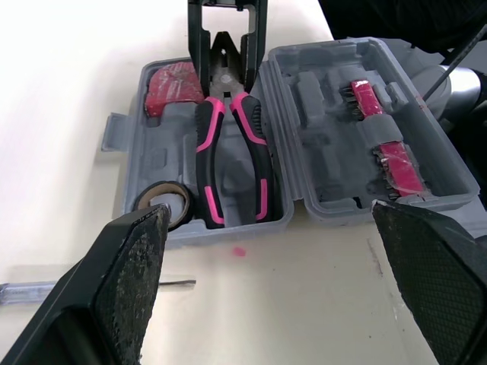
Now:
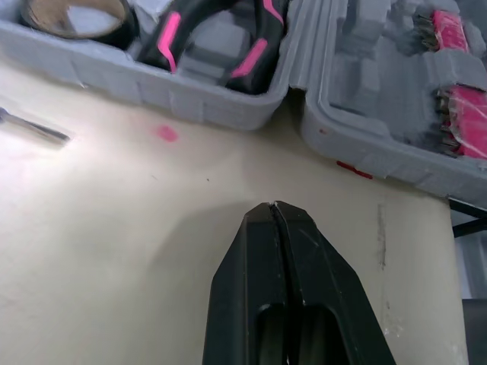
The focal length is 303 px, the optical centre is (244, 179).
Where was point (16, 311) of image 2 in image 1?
out of view
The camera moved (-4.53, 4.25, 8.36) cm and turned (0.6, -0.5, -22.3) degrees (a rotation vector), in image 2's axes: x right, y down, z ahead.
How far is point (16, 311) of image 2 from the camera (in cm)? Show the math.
In image 1: out of view, so can't triangulate
Depth ≈ 8.1 cm
